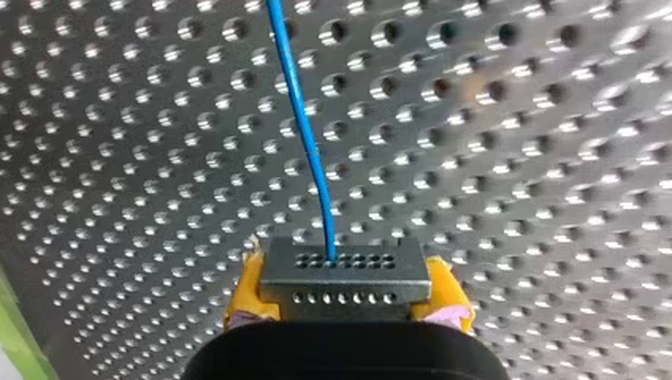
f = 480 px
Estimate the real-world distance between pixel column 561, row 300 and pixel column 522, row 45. About 4.8 inches
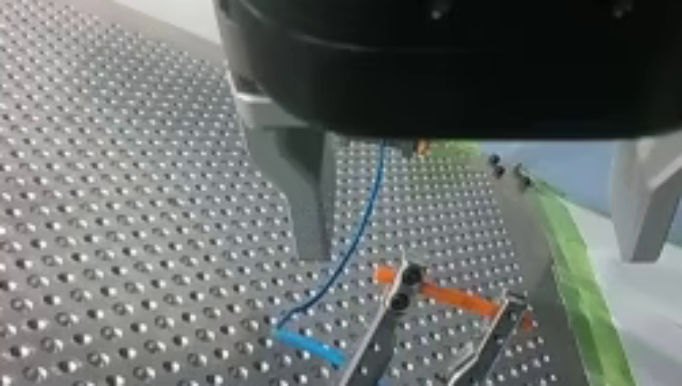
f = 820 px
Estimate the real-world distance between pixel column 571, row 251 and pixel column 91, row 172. About 16.0 inches
